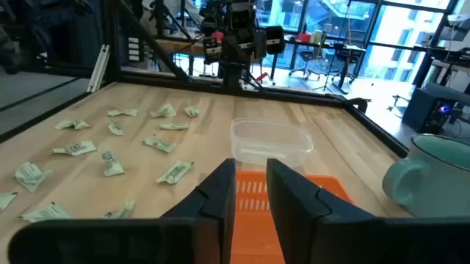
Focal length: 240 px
Cutting the photo along a vertical line between the pale green-and-white packet @ (114, 169) and the teal cup, which half, right or left, would the teal cup end up in? right
If you rotated the image a half turn, which side of the pale green-and-white packet @ (114, 169) would the teal cup be on, right or left? left
